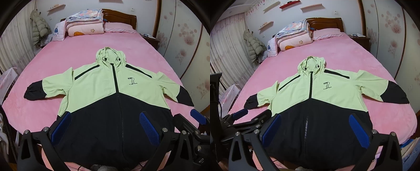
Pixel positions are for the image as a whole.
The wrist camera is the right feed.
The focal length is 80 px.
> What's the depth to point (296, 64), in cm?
approximately 78.5 centimeters
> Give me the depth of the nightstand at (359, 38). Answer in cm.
approximately 121.7 centimeters
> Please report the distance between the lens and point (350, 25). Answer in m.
approximately 1.323 meters
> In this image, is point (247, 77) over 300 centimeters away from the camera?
nope
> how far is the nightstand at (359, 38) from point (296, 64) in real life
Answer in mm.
approximately 1451 millimeters
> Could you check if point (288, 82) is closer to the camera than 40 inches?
yep
